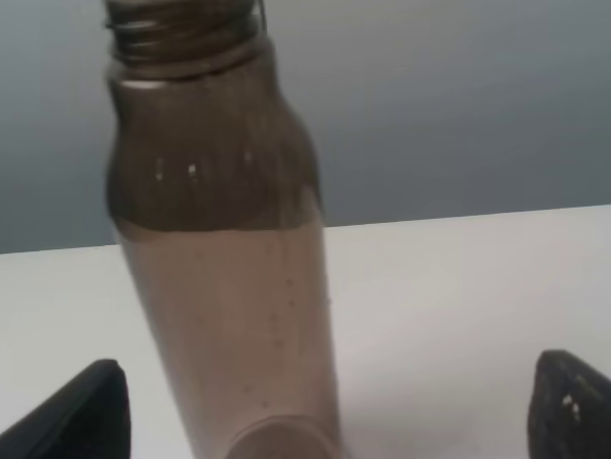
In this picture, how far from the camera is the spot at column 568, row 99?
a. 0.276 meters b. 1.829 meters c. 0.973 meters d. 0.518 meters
d.
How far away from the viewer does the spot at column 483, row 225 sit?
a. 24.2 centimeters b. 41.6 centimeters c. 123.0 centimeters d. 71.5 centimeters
b.
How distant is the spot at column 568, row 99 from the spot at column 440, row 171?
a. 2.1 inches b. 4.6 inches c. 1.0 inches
b.
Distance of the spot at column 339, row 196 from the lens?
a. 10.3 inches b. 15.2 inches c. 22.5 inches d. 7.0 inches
c.
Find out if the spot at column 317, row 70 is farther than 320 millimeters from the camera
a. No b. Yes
b.
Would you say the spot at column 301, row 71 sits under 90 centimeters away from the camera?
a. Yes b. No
a.
